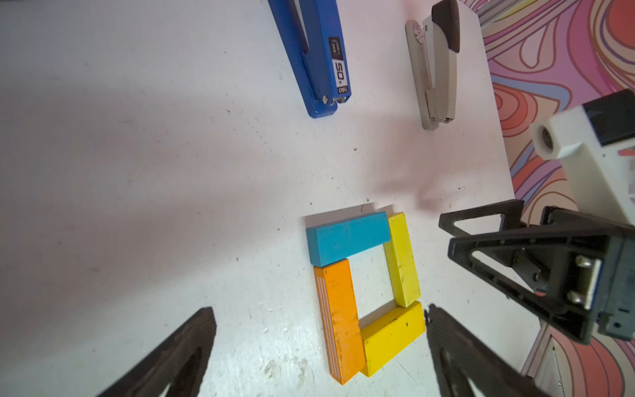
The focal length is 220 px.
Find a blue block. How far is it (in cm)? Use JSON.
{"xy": [340, 239], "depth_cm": 18.6}
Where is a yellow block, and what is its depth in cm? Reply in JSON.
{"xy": [387, 336], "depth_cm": 20.2}
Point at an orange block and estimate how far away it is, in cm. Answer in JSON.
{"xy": [333, 280], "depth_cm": 17.9}
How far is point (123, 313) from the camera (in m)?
0.117
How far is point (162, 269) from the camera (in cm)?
12.8
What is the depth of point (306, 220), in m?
0.186
